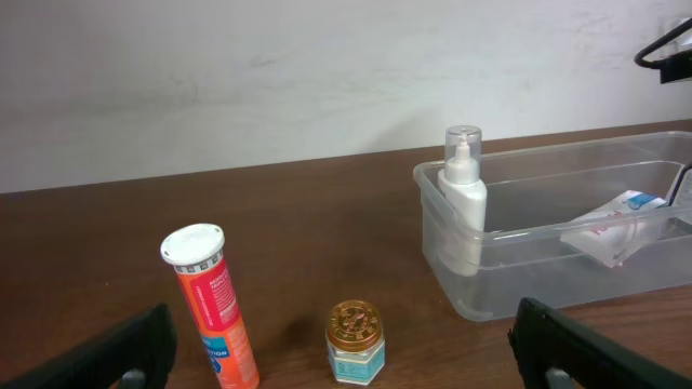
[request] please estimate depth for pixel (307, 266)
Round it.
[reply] 38 centimetres.
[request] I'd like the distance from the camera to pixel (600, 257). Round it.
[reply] 27 centimetres.
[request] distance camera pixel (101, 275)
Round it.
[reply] 38 centimetres.
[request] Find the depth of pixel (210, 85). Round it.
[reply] 55 centimetres.
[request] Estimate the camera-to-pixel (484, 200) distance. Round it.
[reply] 31 centimetres.
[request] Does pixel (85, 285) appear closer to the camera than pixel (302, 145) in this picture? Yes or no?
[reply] Yes.
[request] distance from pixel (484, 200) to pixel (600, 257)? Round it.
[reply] 10 centimetres.
